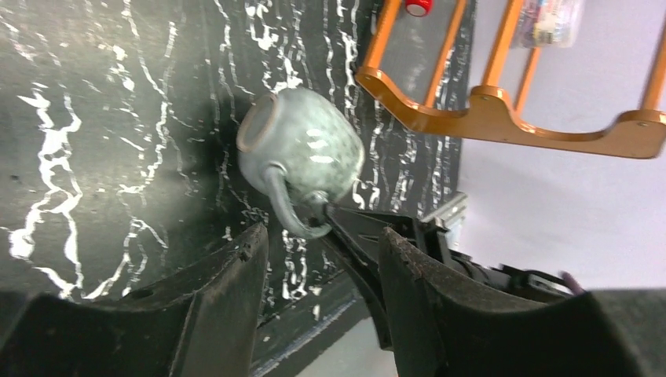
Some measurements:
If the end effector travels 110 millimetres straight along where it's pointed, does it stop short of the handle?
No.
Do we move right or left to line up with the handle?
Left.
